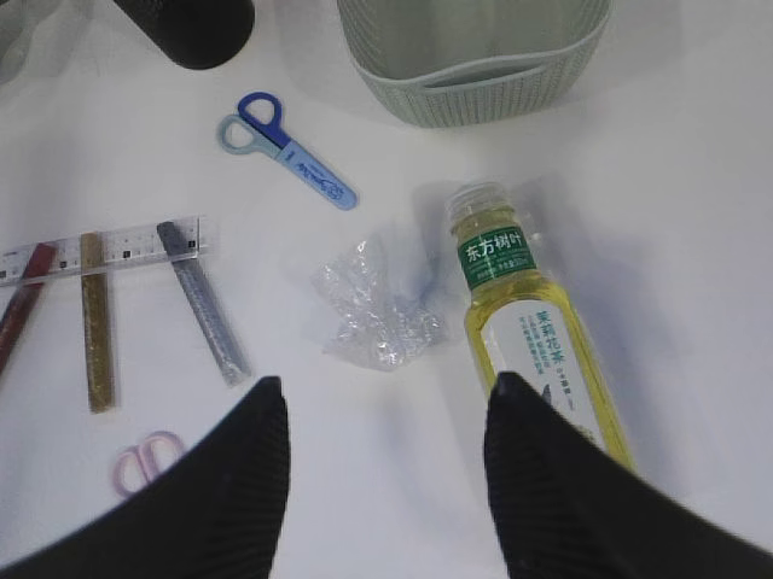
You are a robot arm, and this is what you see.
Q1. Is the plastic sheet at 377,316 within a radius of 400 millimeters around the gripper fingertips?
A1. yes

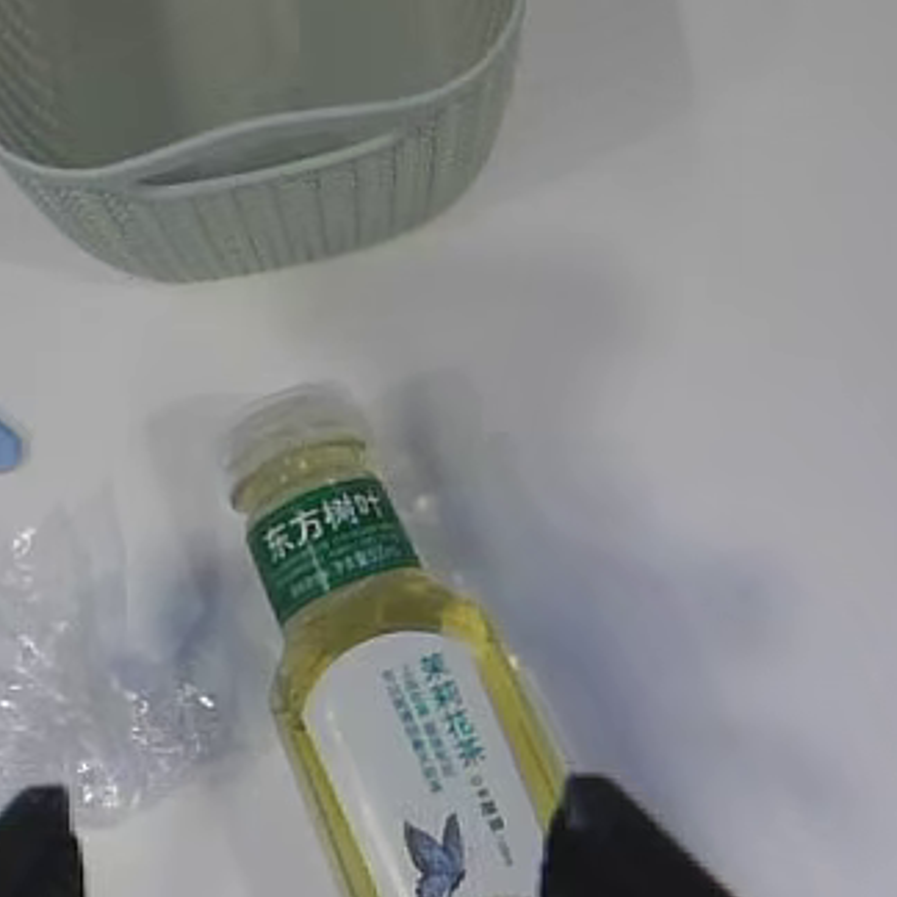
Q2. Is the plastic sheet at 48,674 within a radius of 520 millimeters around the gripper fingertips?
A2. yes

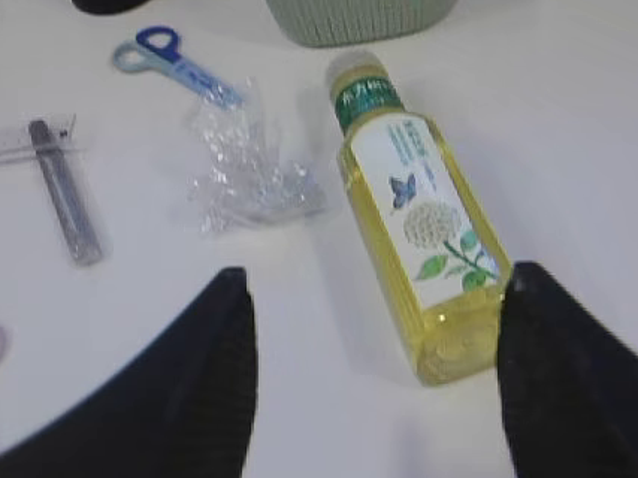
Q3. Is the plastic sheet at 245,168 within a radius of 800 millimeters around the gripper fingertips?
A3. yes

